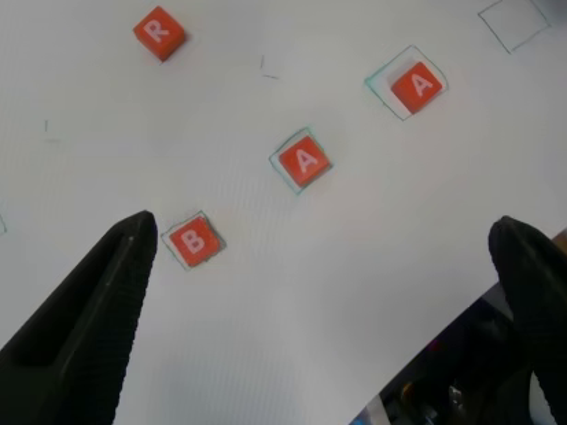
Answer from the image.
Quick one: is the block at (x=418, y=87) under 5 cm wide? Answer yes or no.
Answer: Yes
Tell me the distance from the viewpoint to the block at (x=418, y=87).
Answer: Around 37.0 cm
